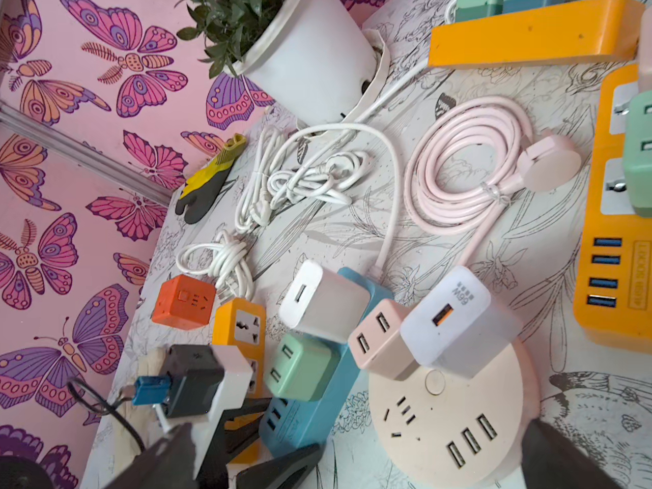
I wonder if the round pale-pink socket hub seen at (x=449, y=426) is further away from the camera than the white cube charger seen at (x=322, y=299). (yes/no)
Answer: No
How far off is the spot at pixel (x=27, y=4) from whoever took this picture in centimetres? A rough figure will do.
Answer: 62 centimetres
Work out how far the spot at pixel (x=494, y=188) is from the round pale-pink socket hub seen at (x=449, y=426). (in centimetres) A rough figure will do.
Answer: 16 centimetres
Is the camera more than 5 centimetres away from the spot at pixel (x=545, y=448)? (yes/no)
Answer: Yes
